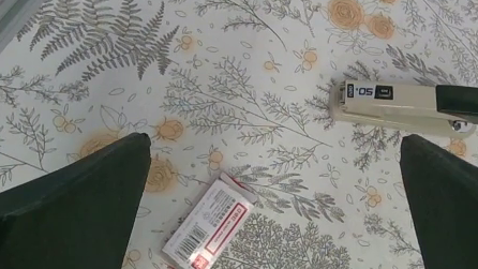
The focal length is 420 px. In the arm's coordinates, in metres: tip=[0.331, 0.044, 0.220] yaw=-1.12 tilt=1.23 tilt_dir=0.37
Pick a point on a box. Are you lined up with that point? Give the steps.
Box: pixel (209, 226)
Going straight down, the gripper lands at: (219, 195)
Gap right in the image ~ -0.007 m
Gap up in the image ~ -0.023 m
Image right, in the arm's axes = (cos(yaw), sin(yaw)) = (cos(-1.12), sin(-1.12)) = (0.436, -0.900)
Image up, in the arm's axes = (-sin(yaw), cos(yaw)) = (0.900, 0.436)
Move = gap right * image right + gap up * image up = -0.007 * (0.436, -0.900) + (-0.023) * (0.900, 0.436) = (-0.024, -0.004) m
New position = tip + move = (0.331, 0.044) + (-0.024, -0.004) = (0.307, 0.040) m
Distance to move = sqrt((-0.024)**2 + (-0.004)**2) = 0.024 m
Lined up (within 0.02 m)? 0.024 >= 0.02, so no
